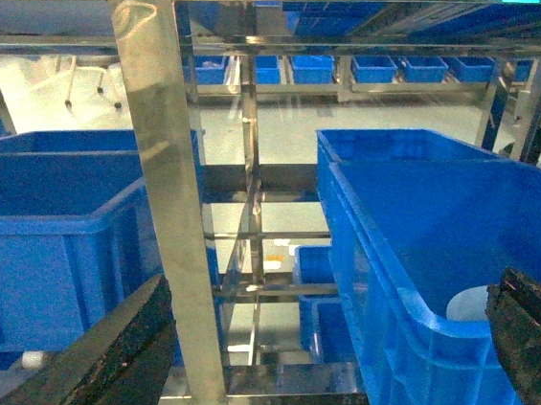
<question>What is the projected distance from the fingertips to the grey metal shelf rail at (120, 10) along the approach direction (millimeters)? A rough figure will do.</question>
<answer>About 169 mm</answer>
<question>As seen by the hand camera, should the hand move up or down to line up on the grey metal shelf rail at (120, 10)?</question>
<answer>Up</answer>
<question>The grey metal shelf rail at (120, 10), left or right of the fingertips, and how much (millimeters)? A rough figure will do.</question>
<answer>Left by 110 mm</answer>
